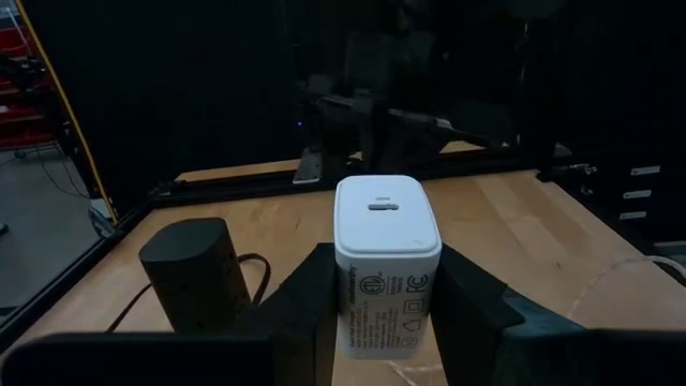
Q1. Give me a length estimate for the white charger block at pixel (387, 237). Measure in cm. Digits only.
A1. 5.5

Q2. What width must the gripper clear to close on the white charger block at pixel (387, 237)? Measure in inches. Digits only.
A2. 1.0

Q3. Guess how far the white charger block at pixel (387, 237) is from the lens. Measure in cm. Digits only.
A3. 8.9

